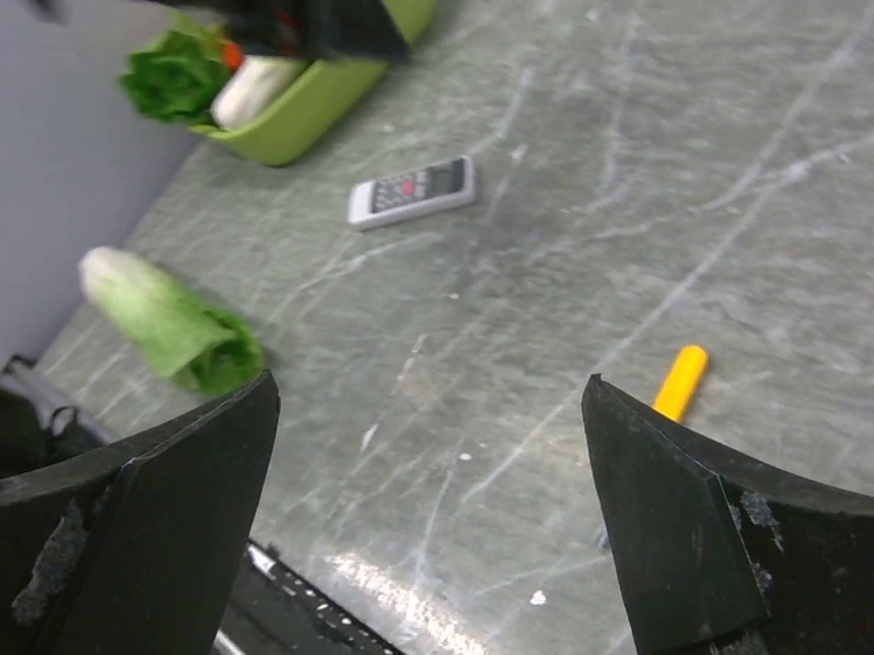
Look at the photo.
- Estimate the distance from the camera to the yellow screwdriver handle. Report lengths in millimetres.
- Roughly 346 millimetres from the viewpoint.
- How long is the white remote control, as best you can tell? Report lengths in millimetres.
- It's about 135 millimetres long.
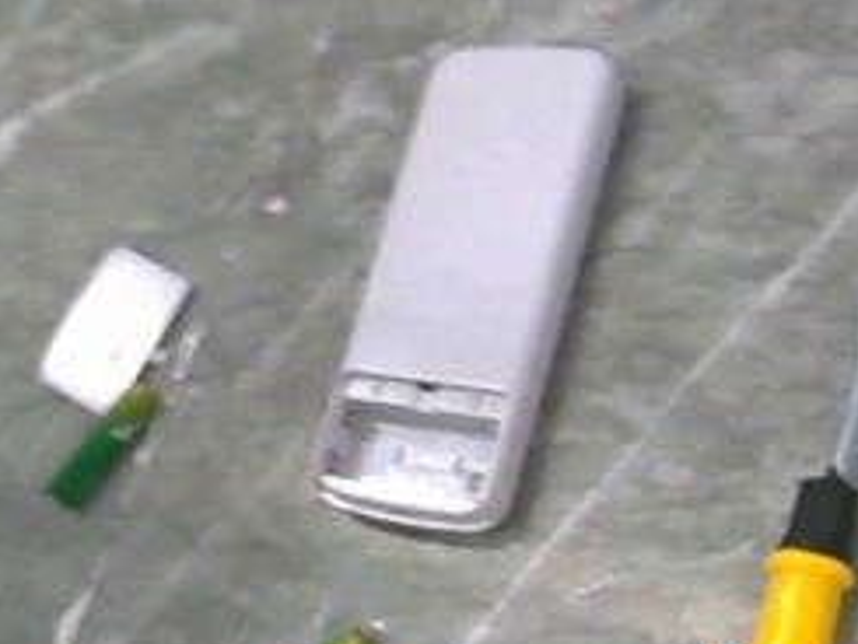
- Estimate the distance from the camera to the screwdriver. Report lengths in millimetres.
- Roughly 296 millimetres from the viewpoint.
